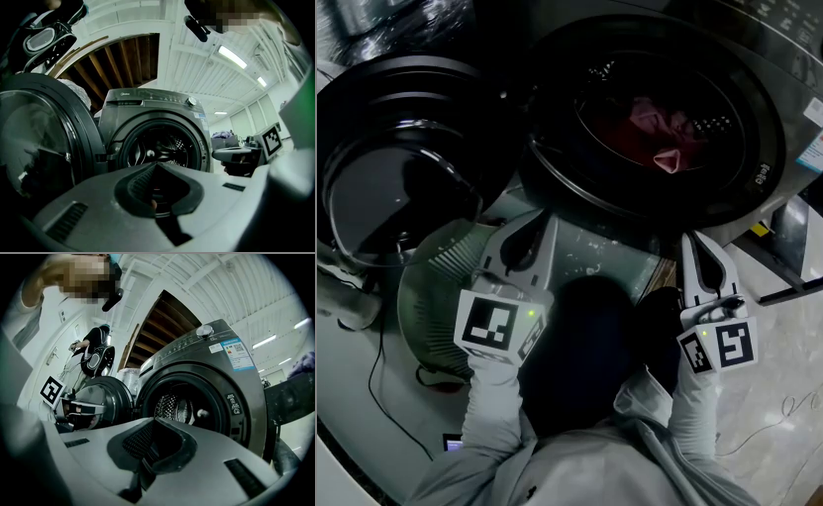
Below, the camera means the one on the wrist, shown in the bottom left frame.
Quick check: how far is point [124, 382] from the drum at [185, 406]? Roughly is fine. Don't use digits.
eighty centimetres
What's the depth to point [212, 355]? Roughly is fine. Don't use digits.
eighteen centimetres
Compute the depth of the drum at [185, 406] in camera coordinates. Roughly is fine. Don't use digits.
sixty-four centimetres
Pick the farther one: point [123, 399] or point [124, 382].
point [124, 382]
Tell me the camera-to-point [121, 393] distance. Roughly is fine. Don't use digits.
forty-four centimetres
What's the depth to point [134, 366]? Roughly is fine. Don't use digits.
one hundred eighty-seven centimetres
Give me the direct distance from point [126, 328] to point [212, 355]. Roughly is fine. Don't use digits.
two hundred twenty-two centimetres
